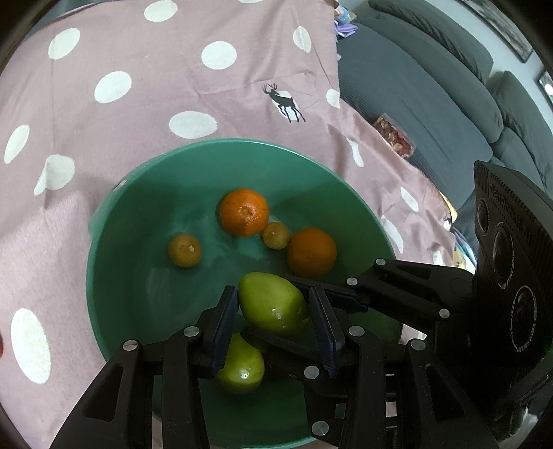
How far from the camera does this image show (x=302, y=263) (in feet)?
0.582

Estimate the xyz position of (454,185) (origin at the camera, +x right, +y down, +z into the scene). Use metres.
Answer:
(0.512, -0.144, 0.433)

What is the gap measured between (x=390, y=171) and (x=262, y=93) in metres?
0.347

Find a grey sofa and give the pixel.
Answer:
[432, 86]

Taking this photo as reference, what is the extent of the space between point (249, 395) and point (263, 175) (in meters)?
0.178

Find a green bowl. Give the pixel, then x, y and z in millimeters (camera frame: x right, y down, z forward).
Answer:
[241,143], at (-26, -72, 153)

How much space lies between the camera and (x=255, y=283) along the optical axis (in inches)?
4.55

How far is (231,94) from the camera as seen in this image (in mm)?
308

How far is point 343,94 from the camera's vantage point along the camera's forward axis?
0.453 meters

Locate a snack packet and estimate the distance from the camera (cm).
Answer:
(393,136), 42.5 cm

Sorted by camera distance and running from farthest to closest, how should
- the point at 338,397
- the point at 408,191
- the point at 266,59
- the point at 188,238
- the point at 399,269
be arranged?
1. the point at 408,191
2. the point at 266,59
3. the point at 188,238
4. the point at 399,269
5. the point at 338,397

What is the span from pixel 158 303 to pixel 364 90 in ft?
2.030

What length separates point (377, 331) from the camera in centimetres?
13.4

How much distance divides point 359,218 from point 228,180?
117mm

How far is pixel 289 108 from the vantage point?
1.167 ft

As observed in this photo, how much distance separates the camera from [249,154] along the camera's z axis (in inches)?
6.43

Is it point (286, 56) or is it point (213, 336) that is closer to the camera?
point (213, 336)

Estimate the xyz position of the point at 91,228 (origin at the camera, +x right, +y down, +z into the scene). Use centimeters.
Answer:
(-10.3, -0.4, 8.7)

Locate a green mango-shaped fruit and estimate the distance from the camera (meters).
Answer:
(272, 311), 0.106 meters

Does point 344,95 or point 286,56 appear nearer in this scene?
point 286,56

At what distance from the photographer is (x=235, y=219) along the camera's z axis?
6.95 inches
